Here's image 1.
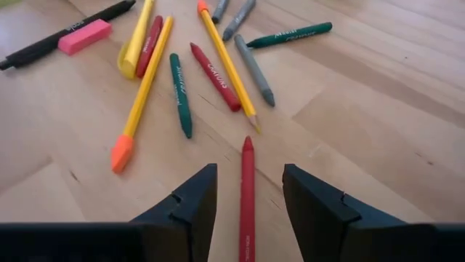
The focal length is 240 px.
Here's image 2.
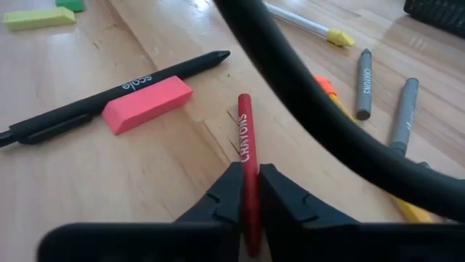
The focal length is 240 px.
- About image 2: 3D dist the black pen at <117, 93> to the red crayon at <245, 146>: 7.1 centimeters.
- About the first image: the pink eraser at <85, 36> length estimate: 5.3 centimeters.
